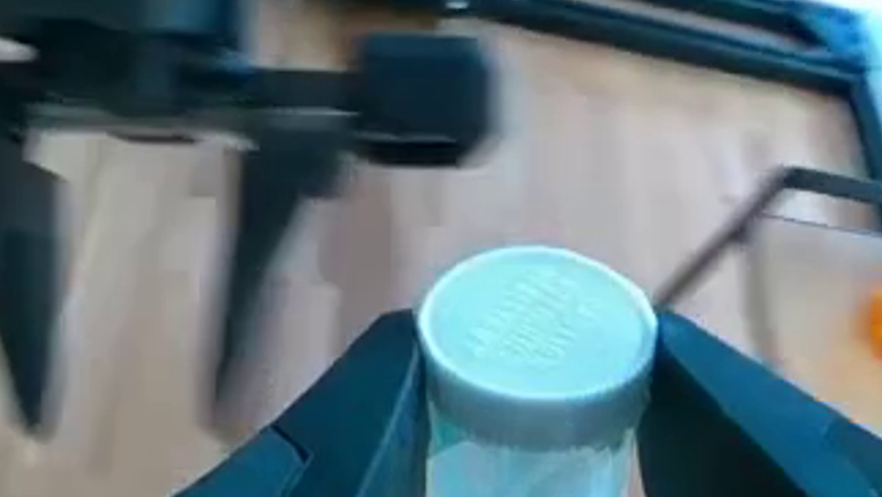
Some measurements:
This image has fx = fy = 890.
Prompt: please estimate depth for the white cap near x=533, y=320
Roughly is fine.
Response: The depth is 10 centimetres.

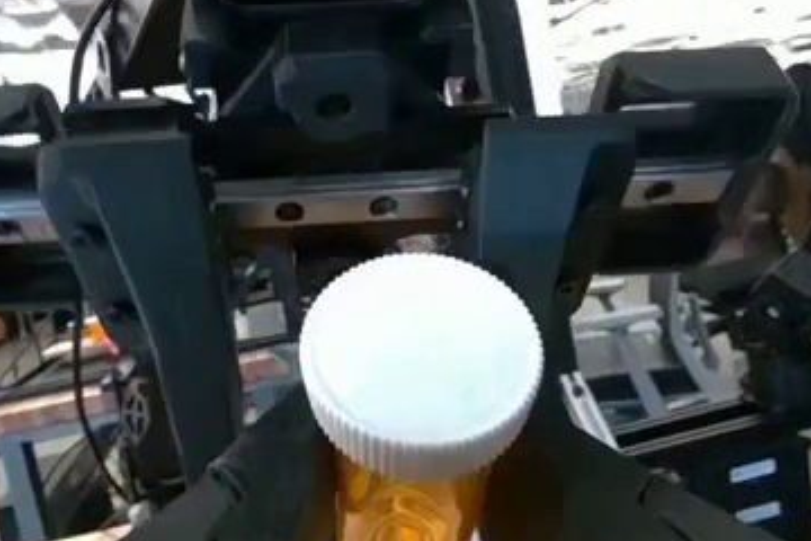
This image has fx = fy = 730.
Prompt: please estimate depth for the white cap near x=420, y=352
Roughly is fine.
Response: The depth is 8 centimetres.

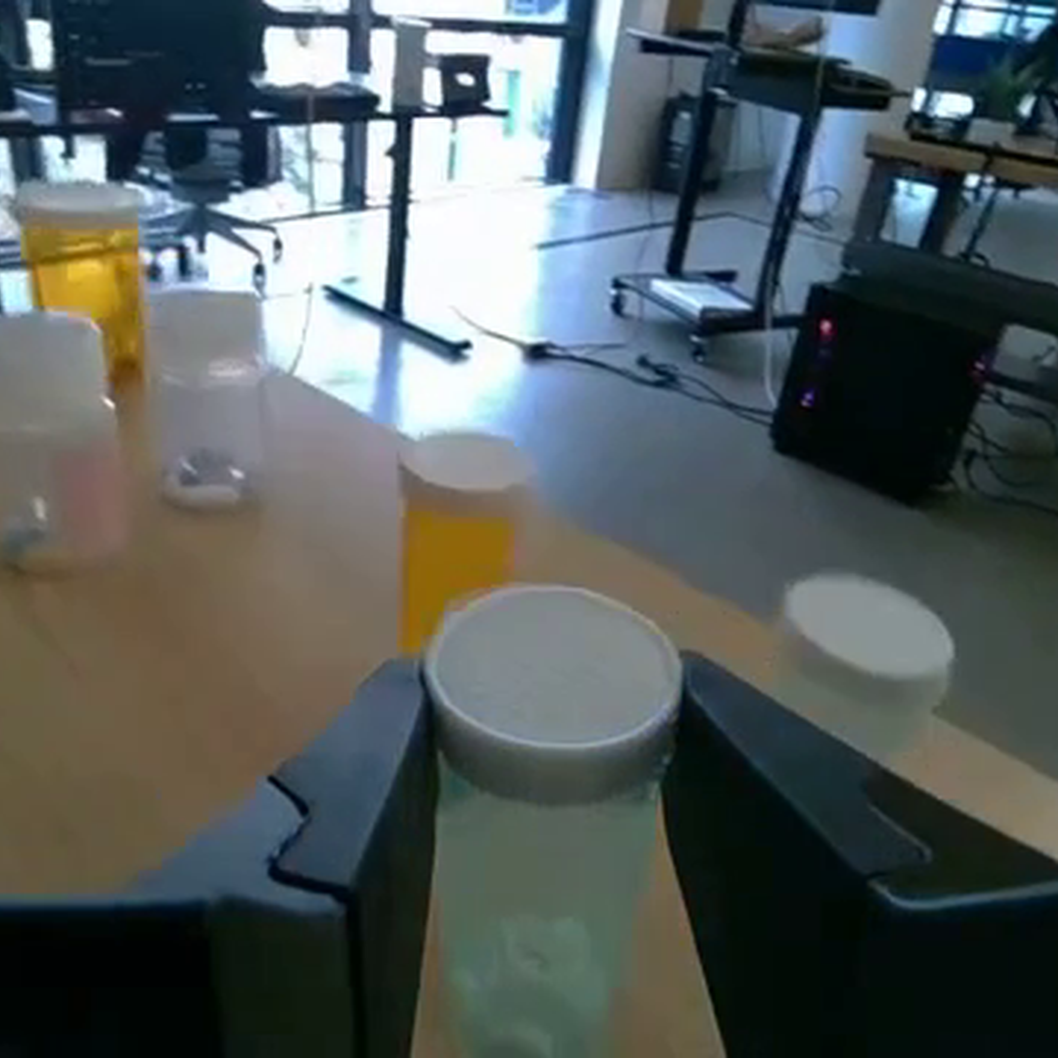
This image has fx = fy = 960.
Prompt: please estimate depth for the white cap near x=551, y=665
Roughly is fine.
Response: The depth is 10 centimetres.

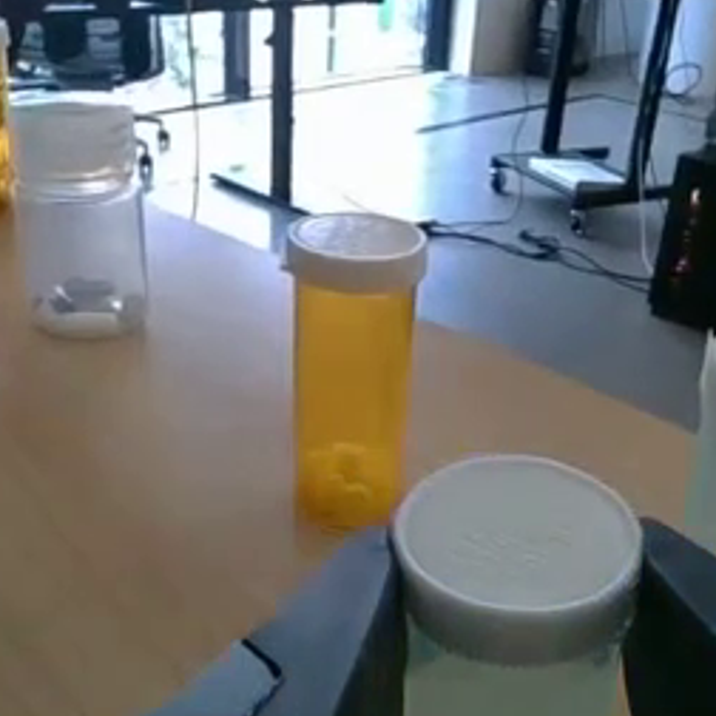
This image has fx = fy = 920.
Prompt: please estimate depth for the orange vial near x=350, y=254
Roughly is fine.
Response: The depth is 17 centimetres.

